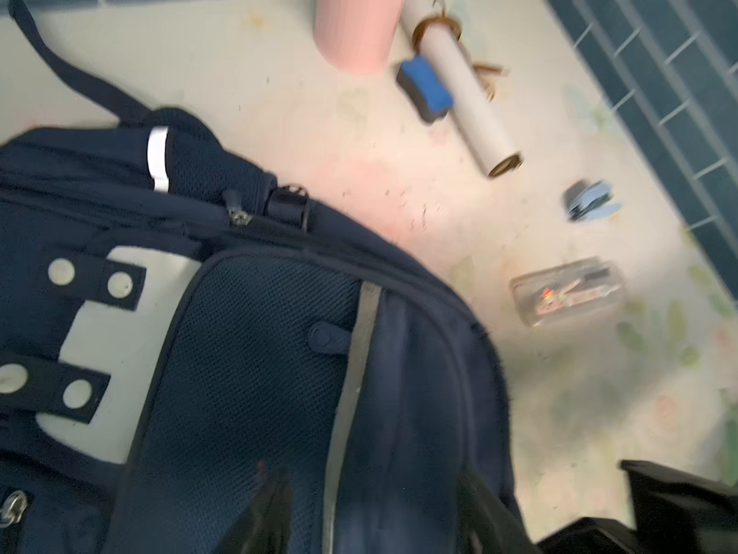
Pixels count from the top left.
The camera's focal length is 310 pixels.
1. Which object lies further away from the lens, the grey reflective strip at 347,383 or the spot at pixel 114,43?
spot at pixel 114,43
2. Can you tell how far the spot at pixel 80,160 is from the camera in millimeters?
235
3. Length of the straight line joining the grey reflective strip at 347,383 and the spot at pixel 592,376 in millimeters?
319
4. What's the depth of the spot at pixel 592,376 in this frame in millimeters?
344
5. Could you tell me how far apart the spot at pixel 118,471 and the spot at pixel 109,59 really are in millimeters?
352
6. Which is closer to the camera if you compare the spot at pixel 622,303 and the spot at pixel 118,471?
spot at pixel 118,471
7. Work out how far the spot at pixel 114,43 is from the spot at pixel 80,160. Report lengths in millimeters.
168
